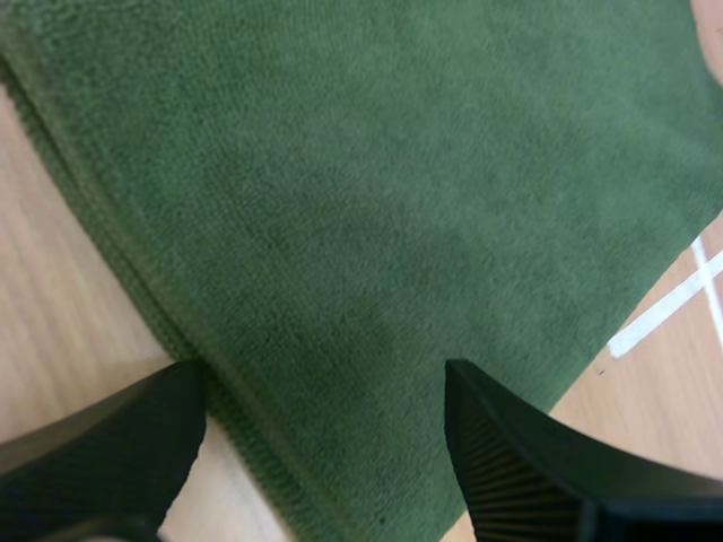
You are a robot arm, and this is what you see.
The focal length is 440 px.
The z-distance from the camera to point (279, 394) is 12 centimeters.
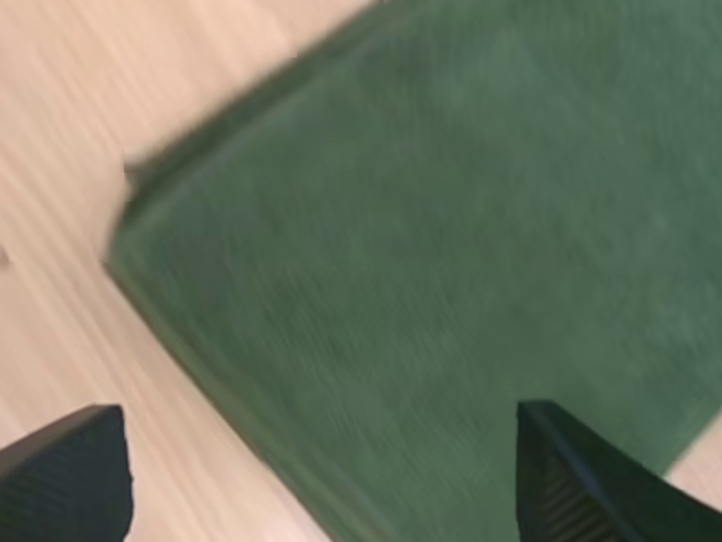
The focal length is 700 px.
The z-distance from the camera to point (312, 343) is 23 centimeters.
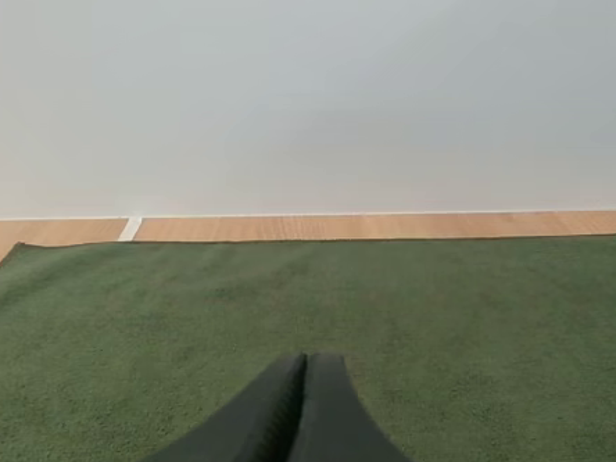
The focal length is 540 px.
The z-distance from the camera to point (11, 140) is 47 centimeters.
